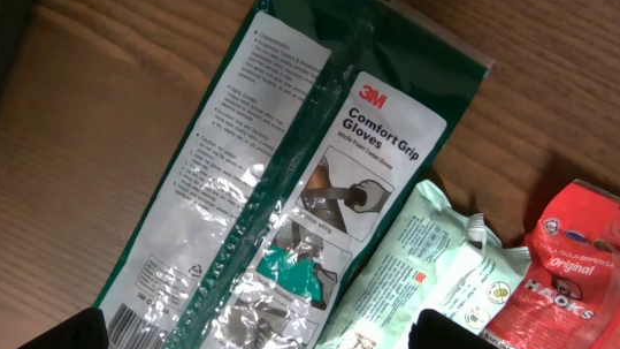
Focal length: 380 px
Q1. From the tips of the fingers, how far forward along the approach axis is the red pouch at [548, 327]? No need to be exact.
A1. 8 centimeters.

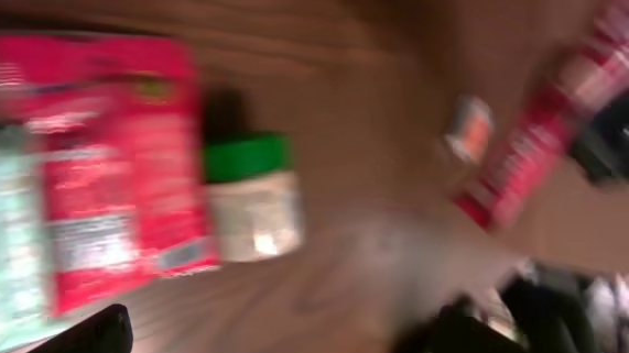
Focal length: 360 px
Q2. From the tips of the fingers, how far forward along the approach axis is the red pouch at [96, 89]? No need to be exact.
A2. 13 centimeters.

